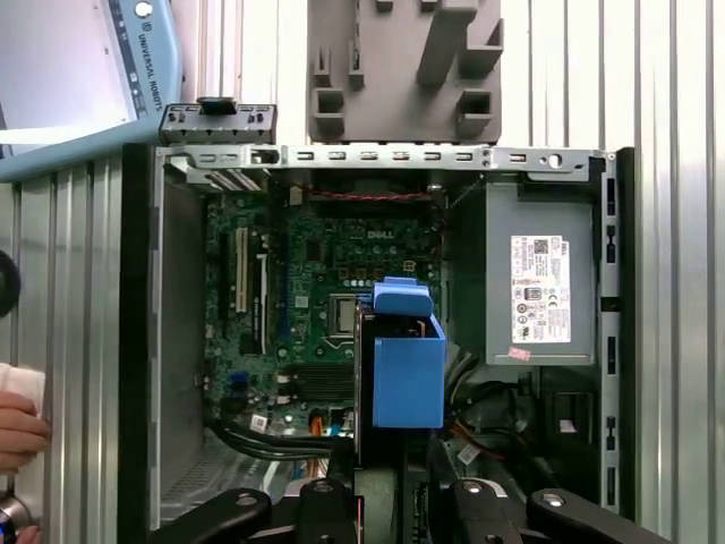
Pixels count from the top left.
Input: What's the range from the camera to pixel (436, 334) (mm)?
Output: 131 mm.
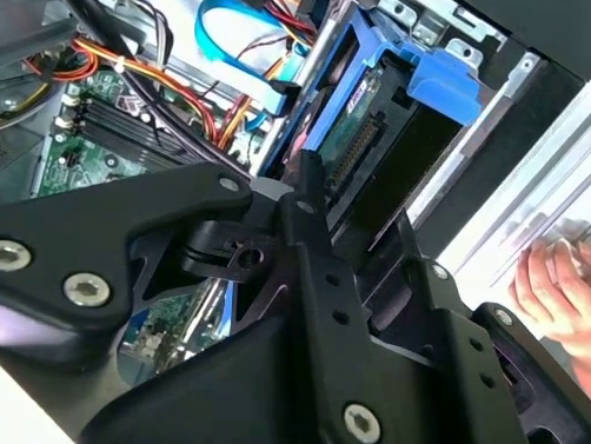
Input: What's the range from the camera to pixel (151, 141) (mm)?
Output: 375 mm.
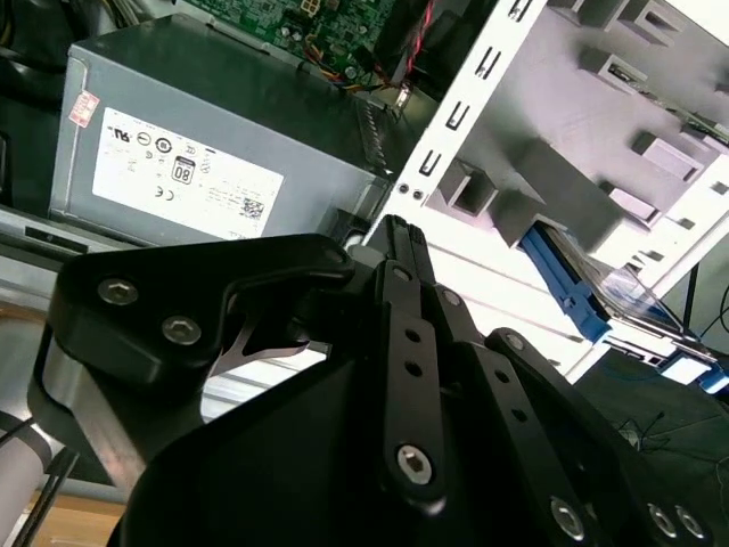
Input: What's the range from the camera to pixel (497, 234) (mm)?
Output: 414 mm.
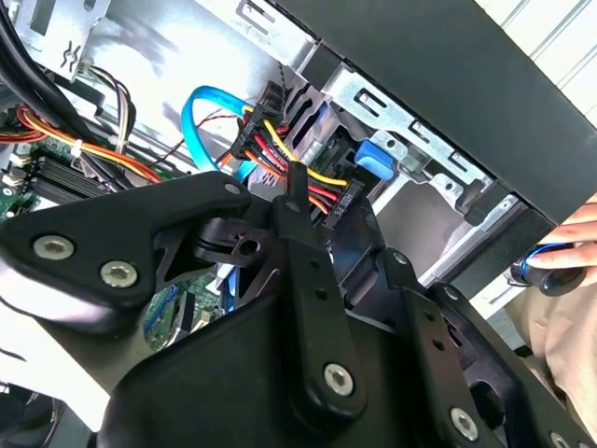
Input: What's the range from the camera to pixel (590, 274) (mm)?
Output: 371 mm.
